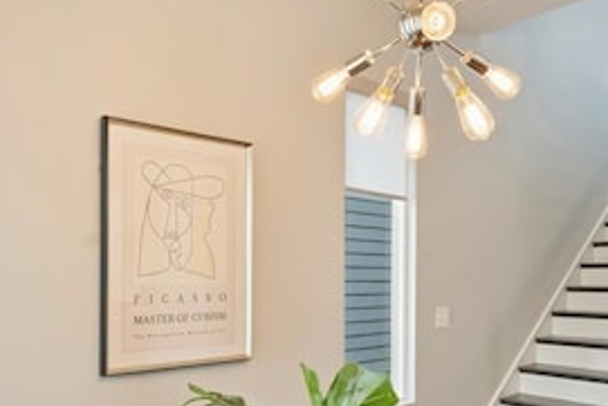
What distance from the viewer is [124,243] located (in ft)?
7.22

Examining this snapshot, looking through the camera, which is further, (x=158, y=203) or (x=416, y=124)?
(x=158, y=203)

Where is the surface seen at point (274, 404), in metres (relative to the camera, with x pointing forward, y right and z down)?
(2.58, -0.12, 0.88)

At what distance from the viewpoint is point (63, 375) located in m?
2.03

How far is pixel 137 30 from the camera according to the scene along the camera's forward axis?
234 centimetres

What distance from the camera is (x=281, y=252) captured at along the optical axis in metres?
2.67

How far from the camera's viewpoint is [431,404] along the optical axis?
3273 mm

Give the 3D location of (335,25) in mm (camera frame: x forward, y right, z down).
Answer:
(3004, 162, -813)

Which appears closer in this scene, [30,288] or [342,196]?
[30,288]

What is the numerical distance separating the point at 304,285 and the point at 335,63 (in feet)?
3.52

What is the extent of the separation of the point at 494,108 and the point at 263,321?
2.11 meters

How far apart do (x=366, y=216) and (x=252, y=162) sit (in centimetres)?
83

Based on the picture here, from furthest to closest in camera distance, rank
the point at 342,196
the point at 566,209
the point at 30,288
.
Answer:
the point at 566,209, the point at 342,196, the point at 30,288

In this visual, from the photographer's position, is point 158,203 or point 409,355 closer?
point 158,203

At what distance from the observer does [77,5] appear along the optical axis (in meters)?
2.20

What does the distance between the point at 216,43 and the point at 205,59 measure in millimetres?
89

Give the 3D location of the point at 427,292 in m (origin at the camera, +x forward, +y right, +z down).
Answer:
(3.33, 0.69, 0.51)

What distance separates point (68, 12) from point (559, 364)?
11.3 ft

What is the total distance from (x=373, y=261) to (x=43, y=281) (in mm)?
1689

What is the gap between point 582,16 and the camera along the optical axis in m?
4.77

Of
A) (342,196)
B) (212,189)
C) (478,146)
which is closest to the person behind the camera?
(212,189)

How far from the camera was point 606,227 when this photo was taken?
191 inches

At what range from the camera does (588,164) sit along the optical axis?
475 cm
